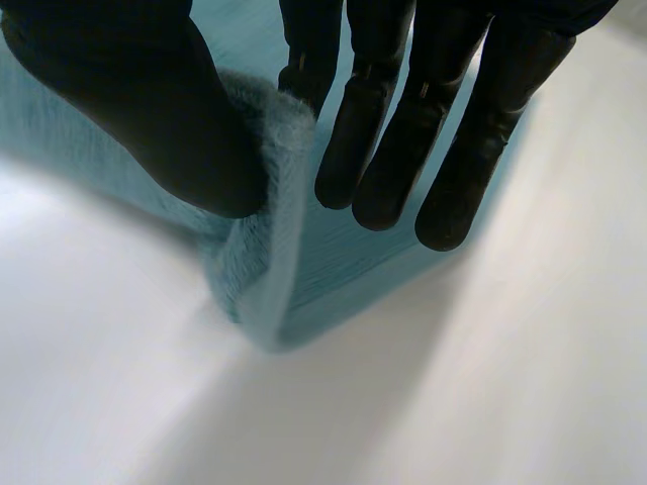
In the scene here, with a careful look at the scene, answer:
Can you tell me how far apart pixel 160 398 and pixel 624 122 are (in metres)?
0.454

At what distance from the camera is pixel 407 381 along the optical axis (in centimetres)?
17.3

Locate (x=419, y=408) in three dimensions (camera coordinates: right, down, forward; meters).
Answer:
(0.042, 0.072, 0.168)

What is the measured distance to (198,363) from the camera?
0.510ft

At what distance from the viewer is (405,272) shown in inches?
7.99

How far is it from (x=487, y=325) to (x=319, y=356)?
3.57 inches

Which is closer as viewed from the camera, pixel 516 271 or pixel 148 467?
pixel 148 467

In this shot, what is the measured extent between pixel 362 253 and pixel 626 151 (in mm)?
300

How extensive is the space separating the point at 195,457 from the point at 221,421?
0.046 feet

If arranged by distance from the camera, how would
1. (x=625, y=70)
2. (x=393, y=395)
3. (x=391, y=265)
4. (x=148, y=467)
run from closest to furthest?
1. (x=148, y=467)
2. (x=393, y=395)
3. (x=391, y=265)
4. (x=625, y=70)

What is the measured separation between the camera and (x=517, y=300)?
215 mm

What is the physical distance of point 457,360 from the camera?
0.185m

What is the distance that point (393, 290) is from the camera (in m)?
0.196

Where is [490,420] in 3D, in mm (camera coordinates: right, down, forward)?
(75, 80, 173)

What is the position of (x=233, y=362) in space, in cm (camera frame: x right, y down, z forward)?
(-3.5, 4.9, 15.9)

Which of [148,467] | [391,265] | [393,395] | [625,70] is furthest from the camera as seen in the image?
[625,70]

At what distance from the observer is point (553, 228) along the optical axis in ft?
0.844

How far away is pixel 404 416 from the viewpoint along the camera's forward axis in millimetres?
164

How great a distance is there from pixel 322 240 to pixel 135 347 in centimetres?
9.5

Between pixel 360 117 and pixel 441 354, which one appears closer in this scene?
pixel 360 117

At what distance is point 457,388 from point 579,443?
0.063 meters

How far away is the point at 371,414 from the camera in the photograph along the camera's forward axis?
161 mm

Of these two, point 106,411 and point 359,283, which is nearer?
point 106,411
